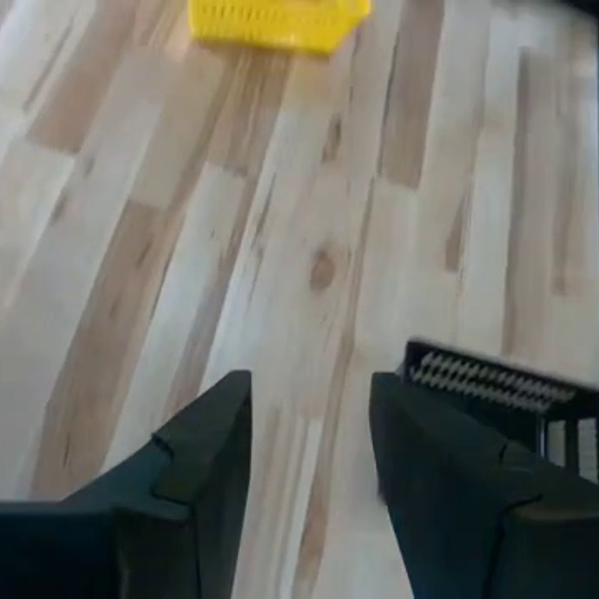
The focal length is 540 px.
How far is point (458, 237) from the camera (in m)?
0.457
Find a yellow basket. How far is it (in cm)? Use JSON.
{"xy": [310, 25], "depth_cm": 44.8}
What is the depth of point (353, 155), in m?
0.457
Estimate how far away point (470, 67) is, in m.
0.532
